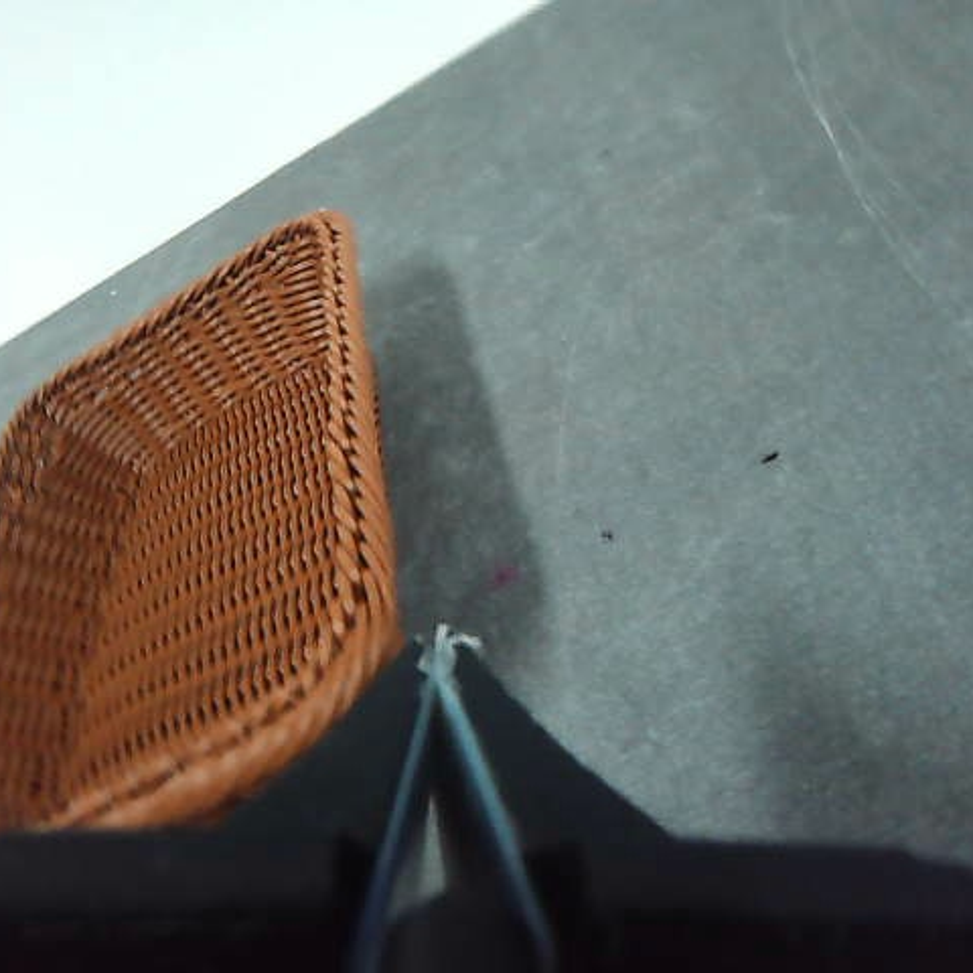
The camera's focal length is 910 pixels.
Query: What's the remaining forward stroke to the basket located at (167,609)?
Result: 201 millimetres
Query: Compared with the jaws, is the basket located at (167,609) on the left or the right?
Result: Left
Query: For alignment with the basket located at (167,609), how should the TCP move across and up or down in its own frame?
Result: 109 millimetres to the left, 103 millimetres down
